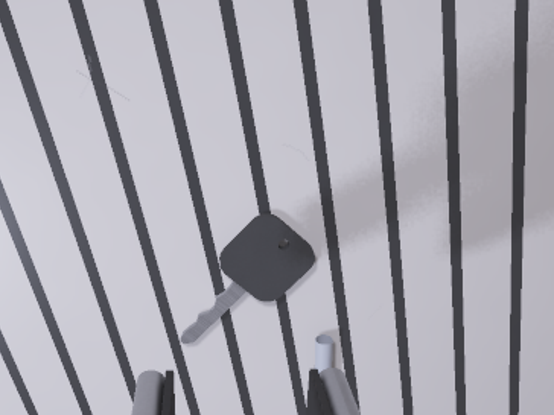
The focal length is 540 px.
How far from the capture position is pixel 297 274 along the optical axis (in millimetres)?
190

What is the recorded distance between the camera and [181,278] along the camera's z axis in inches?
7.42

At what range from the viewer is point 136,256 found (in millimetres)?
183

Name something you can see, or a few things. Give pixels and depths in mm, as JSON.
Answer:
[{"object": "key", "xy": [256, 268], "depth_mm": 187}]

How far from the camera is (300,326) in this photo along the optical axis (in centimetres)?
20.2

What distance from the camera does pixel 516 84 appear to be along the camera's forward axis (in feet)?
0.589

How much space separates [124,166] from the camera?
171 mm

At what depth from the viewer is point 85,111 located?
6.43 inches

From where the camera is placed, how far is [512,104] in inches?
7.15

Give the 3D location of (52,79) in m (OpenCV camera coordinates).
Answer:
(-0.069, -0.039, 0.159)
